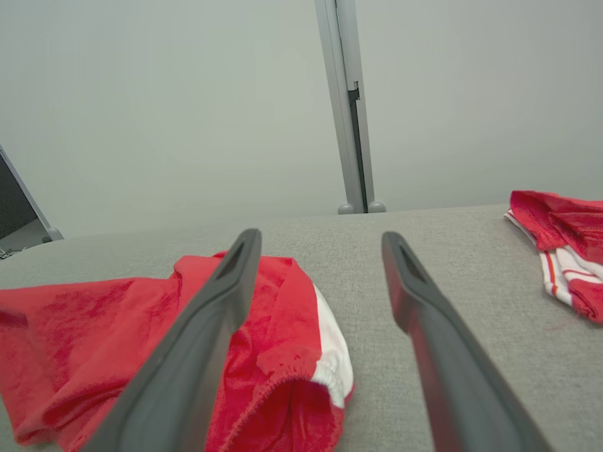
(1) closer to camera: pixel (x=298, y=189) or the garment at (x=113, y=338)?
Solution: Of the two, pixel (x=298, y=189) and the garment at (x=113, y=338), the one nearest the camera is the garment at (x=113, y=338).
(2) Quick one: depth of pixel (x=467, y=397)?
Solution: As far as I can tell, pixel (x=467, y=397) is 2.1 inches from the camera.
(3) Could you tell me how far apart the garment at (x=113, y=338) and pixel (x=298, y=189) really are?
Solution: The distance from the garment at (x=113, y=338) to pixel (x=298, y=189) is 21.7 inches.
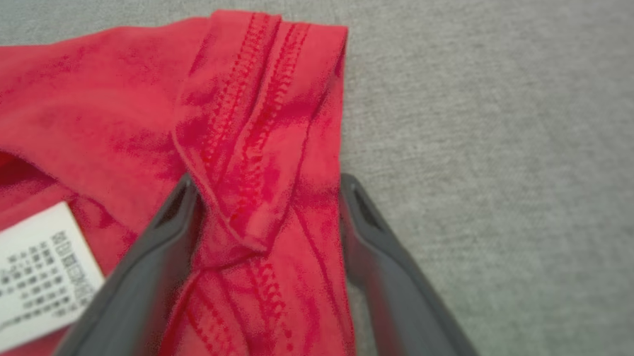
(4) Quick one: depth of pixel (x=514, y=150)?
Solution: As far as I can tell, pixel (x=514, y=150) is 4.0 inches from the camera.
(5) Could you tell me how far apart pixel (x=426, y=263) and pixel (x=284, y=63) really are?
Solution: The distance from pixel (x=426, y=263) to pixel (x=284, y=63) is 2.7 inches.
